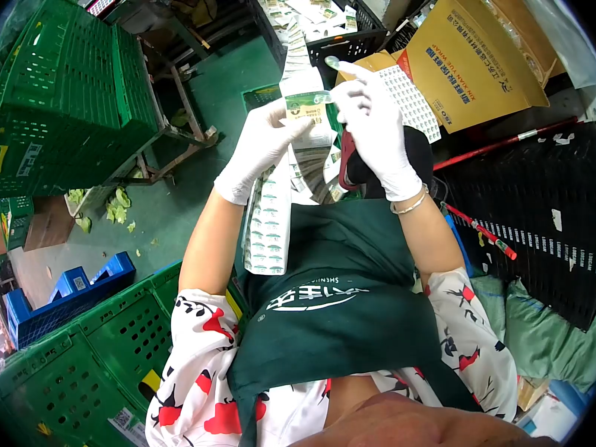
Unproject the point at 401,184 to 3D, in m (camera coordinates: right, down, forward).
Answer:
(0.127, -0.048, 0.258)

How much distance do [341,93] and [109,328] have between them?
0.481 meters

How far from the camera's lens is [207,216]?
298mm

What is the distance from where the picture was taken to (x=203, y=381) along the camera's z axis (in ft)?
0.586

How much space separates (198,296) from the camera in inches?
12.13

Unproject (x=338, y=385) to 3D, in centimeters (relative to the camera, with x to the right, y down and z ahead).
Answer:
(4.4, 16.5, 19.0)

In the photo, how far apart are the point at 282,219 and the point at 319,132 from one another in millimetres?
134

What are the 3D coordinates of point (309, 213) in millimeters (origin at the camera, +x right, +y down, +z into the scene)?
(25, -22, 514)

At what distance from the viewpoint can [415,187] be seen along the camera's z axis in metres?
0.261

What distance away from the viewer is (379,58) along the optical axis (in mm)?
629

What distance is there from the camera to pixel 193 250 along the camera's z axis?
1.028 ft

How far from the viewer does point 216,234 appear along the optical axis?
0.989 feet

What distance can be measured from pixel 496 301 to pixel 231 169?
1254 millimetres

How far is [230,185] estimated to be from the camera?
0.916 ft

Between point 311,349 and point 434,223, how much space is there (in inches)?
9.02

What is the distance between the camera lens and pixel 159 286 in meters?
0.428
